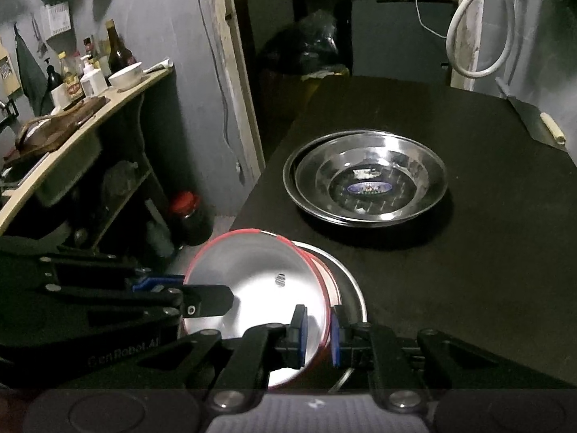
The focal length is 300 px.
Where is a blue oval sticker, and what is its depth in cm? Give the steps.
Position in the image: (368, 187)
Edges: (346, 189), (391, 186)
Size in the image = sqrt((391 - 346)**2 + (189 - 186)**2) = 45 px
True size ~ 4.9 cm
Depth = focal length * true size / size in the image = 300 * 4.9 / 45 = 32.7 cm
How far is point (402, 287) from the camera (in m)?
0.248
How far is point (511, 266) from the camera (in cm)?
24.9
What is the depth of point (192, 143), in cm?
109.1
